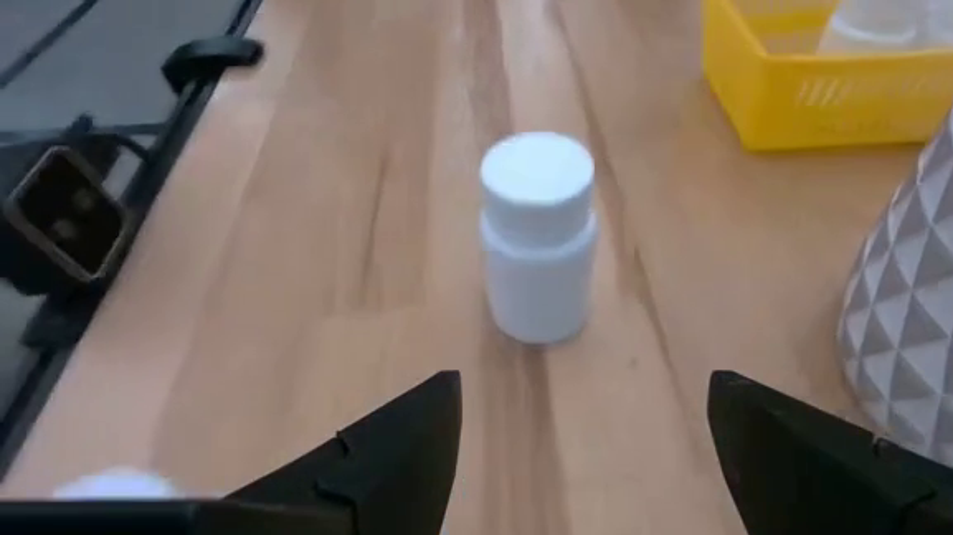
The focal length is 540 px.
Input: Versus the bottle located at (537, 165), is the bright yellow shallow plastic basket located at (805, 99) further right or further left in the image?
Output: right
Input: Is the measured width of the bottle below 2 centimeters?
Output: No
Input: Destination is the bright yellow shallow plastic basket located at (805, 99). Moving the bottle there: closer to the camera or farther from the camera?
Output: farther
